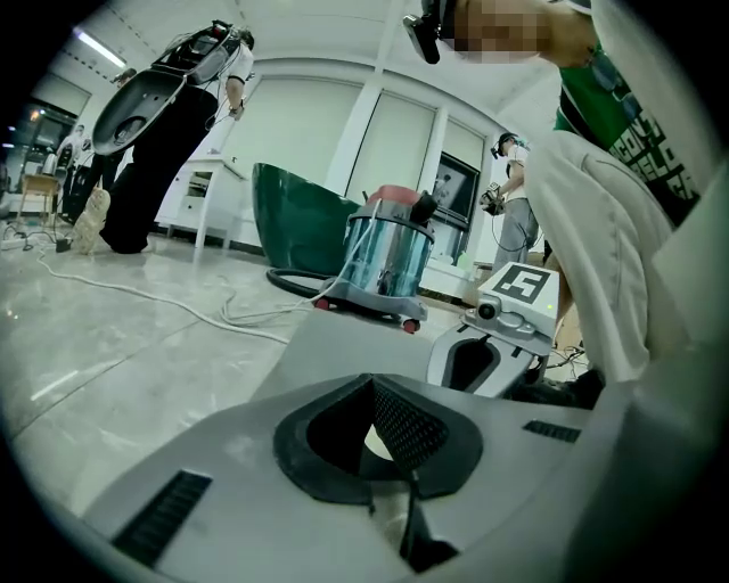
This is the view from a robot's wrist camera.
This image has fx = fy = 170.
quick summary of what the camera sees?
A fisheye view of a bright room with a shiny tiled floor, several people, some wearing headgear, a wheeled canister vacuum, a large green tub and grey gripper hardware in the foreground.
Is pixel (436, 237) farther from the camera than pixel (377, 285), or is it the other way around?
Pixel (436, 237)
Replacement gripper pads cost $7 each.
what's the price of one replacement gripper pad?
One replacement pad costs $7.
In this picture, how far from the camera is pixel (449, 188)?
About 195 cm
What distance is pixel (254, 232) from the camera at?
About 155 cm
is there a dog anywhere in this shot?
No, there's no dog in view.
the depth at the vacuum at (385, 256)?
About 50 cm
